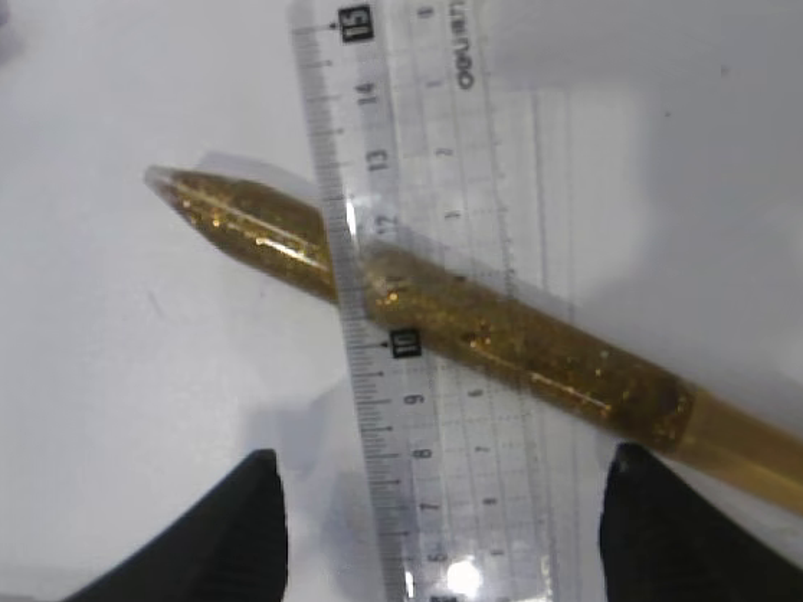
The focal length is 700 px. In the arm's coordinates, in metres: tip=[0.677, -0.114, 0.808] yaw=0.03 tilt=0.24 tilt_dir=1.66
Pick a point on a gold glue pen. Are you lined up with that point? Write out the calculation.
Gold glue pen: pixel (502, 339)
Going straight down, the gripper lands at: (440, 456)
Error right in the image ≈ 0.011 m
Error up in the image ≈ 0.022 m
Image right, in the arm's axes = (cos(yaw), sin(yaw)) = (cos(0.03), sin(0.03)) = (1.000, 0.030)
Image up, in the arm's axes = (-sin(yaw), cos(yaw)) = (-0.030, 1.000)
Move = error right × image right + error up × image up = 0.011 × (1.000, 0.030) + 0.022 × (-0.030, 1.000) = (0.010, 0.022) m
Goal = tip + move = (0.677, -0.114) + (0.010, 0.022) = (0.687, -0.092) m
Distance to move = √(0.010² + 0.022²) = 0.024 m
Lined up (within 0.02 m)? 0.024 ≥ 0.02, so no
